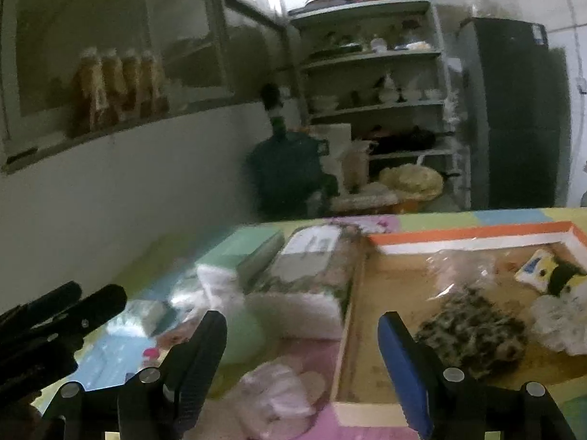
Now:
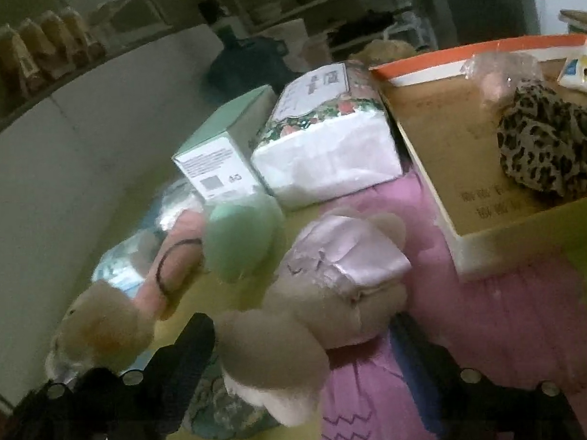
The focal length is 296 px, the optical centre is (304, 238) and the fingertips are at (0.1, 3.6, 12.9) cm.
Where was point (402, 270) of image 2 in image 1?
[304, 414]
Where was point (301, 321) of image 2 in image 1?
[238, 418]
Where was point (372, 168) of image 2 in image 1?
[323, 330]
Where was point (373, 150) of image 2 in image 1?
[324, 321]
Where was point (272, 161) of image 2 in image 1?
[258, 305]
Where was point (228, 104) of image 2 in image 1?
[247, 231]
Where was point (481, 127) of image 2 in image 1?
[418, 315]
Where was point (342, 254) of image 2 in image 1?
[275, 393]
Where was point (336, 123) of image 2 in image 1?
[305, 298]
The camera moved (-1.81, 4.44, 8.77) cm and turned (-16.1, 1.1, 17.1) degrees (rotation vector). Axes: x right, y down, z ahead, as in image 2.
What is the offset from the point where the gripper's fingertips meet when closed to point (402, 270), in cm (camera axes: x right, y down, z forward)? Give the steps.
Same point in image 1: (304, 414)
Lens distortion: large, but it mostly cancels out here
With the camera's turn undone = (304, 414) rotated by (16.1, -1.1, -17.1) degrees = (333, 310)
Disparity in x = 333 - 402 = -69 px
Pixels from centre = 333 - 304 = 29 px
Depth = (focal length * move right - pixels from centre * move ahead) / disparity = (296 * (-1.81) - 29 * 8.77) / (-69) = (-535.76 - 254.33) / (-69) = -790.09 / (-69) = 11.5 cm
Right of the camera: about 4.0 cm
Down from the camera: about 1.3 cm
Offset = (right, down, depth) - fingertips = (4.0, 1.3, 11.5) - (0.1, 3.6, 12.9) = (3.9, -2.3, -1.4) cm
Would closing now pinch that exact spot? no
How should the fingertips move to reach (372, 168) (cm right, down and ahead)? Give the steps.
Same point in image 1: (323, 330)
Lens distortion: too large to triangulate
Estimated depth: about 17.1 cm
Right of the camera: about 4.1 cm
Down from the camera: about -4.2 cm
Offset = (right, down, depth) - fingertips = (4.1, -4.2, 17.1) - (0.1, 3.6, 12.9) = (4.0, -7.8, 4.2) cm
Would closing now pinch that exact spot? no
